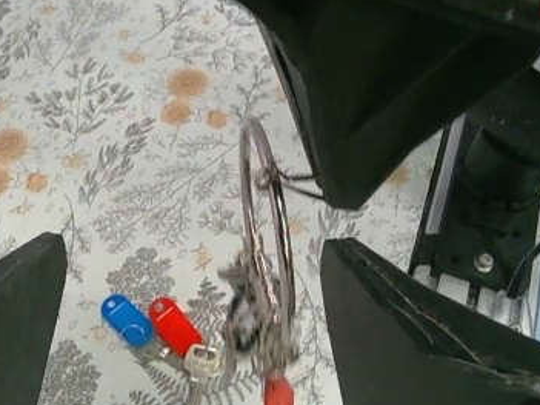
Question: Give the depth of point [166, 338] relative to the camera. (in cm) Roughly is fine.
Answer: 43 centimetres

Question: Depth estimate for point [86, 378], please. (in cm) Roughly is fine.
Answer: 42 centimetres

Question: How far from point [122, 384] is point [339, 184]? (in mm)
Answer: 296 millimetres

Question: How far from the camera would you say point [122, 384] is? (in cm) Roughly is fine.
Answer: 42 centimetres

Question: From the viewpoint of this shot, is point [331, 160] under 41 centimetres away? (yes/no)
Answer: Yes

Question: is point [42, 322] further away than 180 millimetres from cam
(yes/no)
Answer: No

